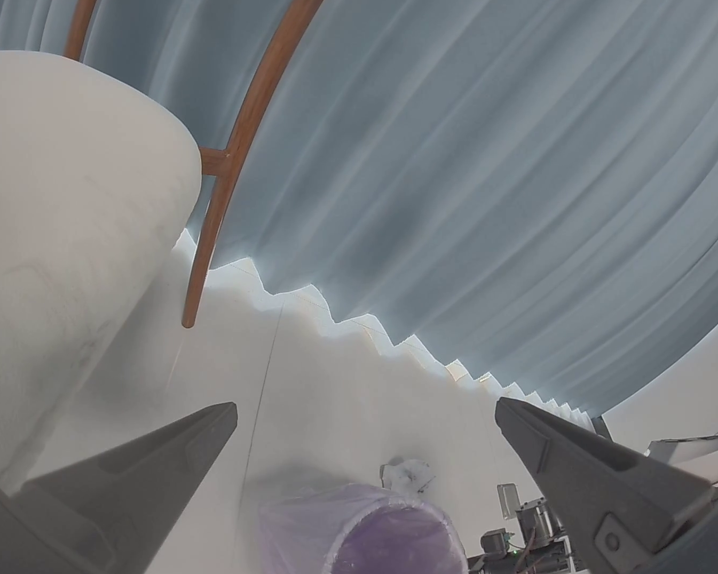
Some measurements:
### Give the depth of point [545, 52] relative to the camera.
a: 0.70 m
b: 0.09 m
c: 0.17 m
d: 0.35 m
d

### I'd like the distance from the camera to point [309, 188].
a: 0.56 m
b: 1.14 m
a

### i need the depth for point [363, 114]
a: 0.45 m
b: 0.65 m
a

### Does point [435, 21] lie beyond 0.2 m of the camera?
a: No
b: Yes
b

